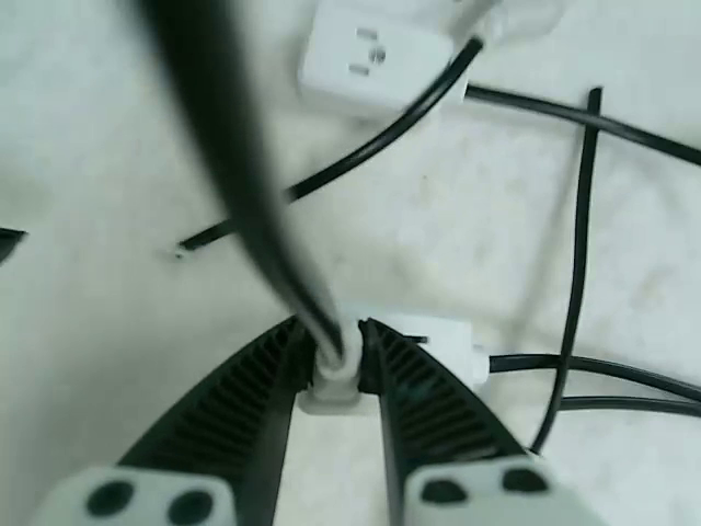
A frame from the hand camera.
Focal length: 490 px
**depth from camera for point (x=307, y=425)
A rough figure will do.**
Around 0.17 m

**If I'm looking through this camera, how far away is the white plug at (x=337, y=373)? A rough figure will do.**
Around 0.13 m

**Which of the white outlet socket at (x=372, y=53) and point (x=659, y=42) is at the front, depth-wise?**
The white outlet socket at (x=372, y=53)

